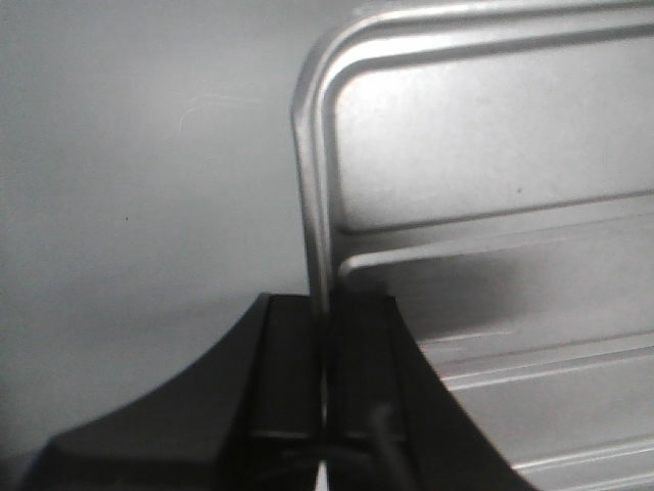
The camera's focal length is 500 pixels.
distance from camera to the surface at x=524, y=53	11.7 centimetres
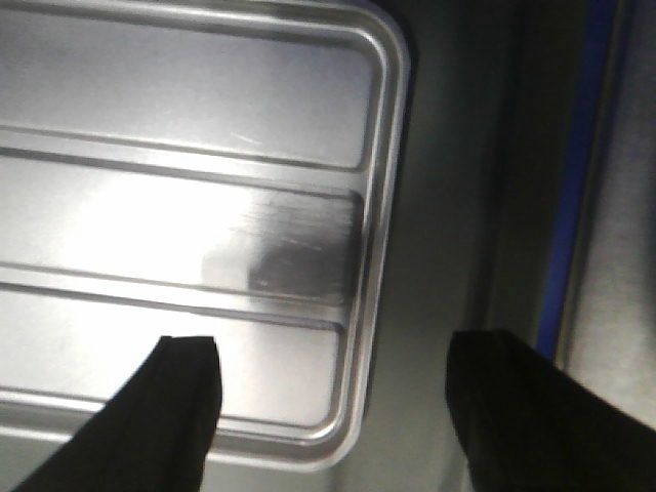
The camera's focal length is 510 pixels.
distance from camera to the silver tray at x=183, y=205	16.9 centimetres
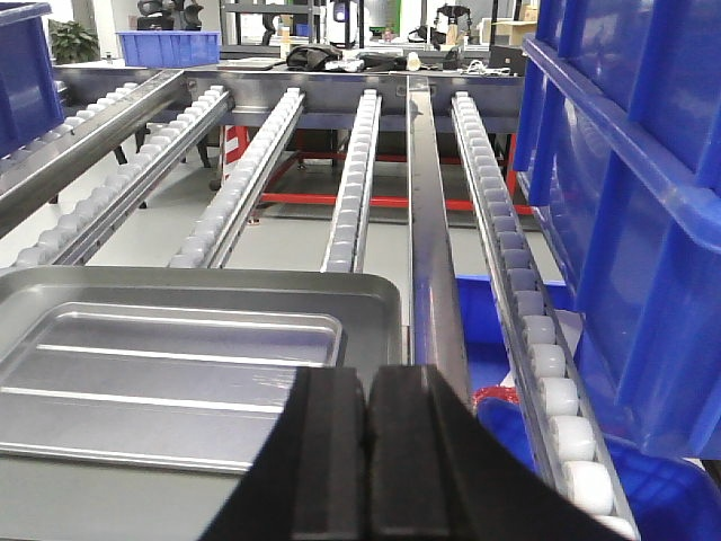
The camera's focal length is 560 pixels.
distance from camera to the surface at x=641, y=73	34.4 centimetres
